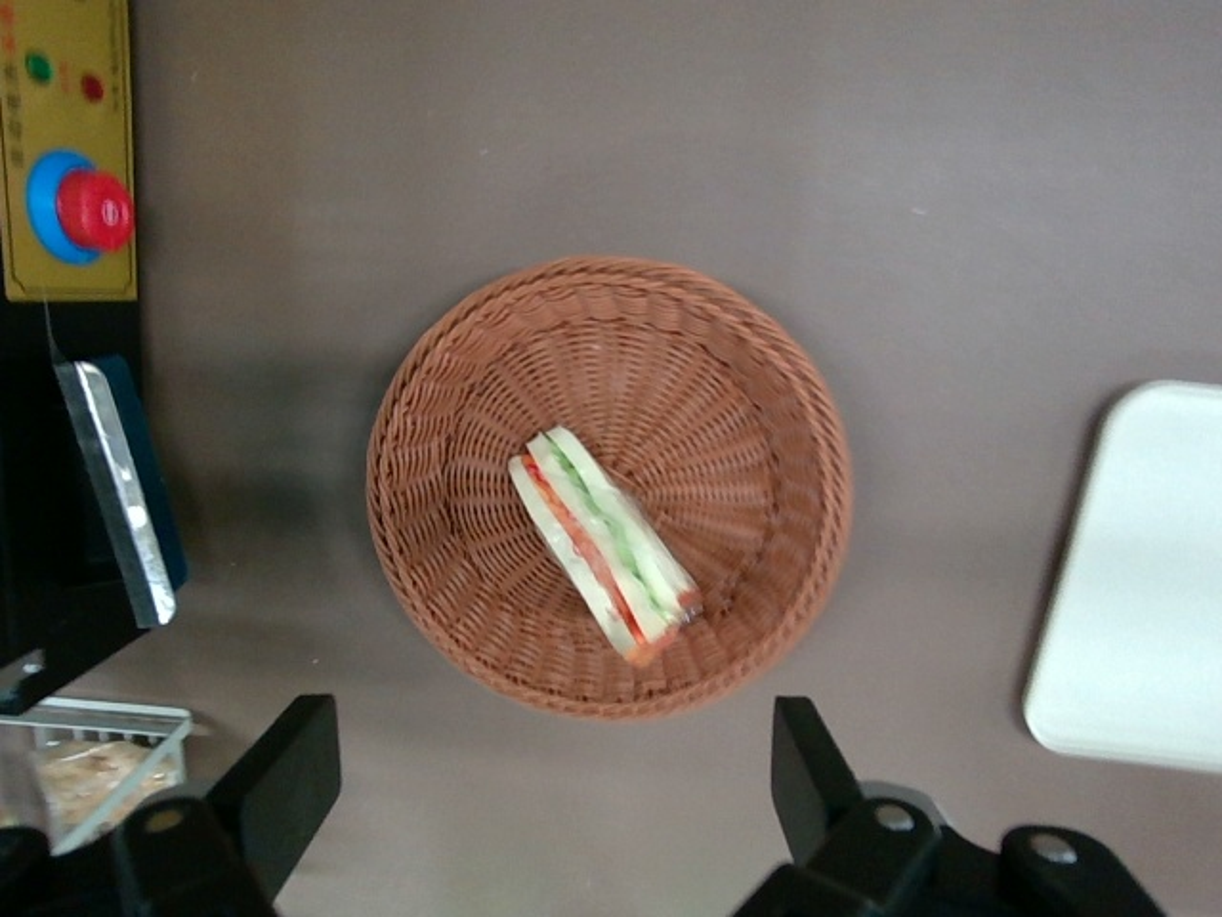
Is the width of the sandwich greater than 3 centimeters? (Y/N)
Y.
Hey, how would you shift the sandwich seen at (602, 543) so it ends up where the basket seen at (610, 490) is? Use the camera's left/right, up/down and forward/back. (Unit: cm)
right by 0.4; up by 3.0; forward by 1.9
